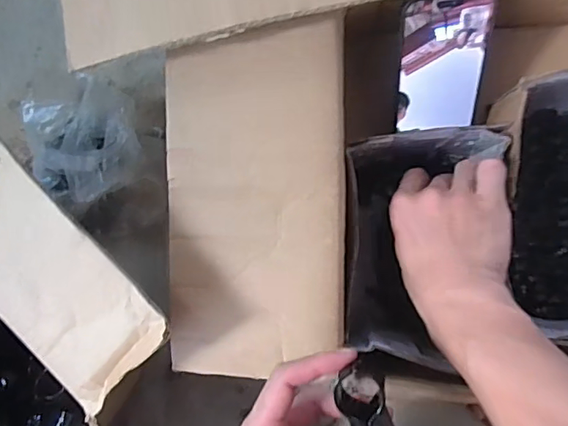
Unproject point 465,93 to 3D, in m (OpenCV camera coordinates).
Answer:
(0.158, -0.106, 0.465)

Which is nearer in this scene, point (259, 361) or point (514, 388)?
point (514, 388)

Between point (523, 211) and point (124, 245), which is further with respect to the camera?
point (124, 245)

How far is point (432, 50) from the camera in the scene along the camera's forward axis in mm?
438

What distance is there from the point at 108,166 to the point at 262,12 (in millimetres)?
197

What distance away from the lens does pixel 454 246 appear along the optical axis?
38.1 cm

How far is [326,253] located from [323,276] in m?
0.02

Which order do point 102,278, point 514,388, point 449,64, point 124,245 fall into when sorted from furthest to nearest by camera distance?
point 124,245 → point 449,64 → point 102,278 → point 514,388

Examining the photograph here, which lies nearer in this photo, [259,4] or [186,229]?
[259,4]

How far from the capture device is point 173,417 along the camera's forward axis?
558mm

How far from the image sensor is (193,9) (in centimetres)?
36.3

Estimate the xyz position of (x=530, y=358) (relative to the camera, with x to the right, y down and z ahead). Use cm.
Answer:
(14.5, 8.7, 31.9)

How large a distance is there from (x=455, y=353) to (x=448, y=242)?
0.259ft

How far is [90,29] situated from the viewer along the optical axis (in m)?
0.37

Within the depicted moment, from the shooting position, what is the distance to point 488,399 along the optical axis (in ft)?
1.08

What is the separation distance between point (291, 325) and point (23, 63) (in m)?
0.41

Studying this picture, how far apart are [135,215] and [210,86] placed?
7.87 inches

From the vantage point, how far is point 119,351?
0.37 meters

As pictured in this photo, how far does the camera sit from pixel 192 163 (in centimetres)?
39.7

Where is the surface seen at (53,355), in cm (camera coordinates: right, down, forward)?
(-18.9, 11.8, 39.7)

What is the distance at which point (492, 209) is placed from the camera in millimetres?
387

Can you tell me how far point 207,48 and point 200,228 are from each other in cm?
14.1

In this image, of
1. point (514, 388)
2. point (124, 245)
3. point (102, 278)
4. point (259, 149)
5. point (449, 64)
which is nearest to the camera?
point (514, 388)
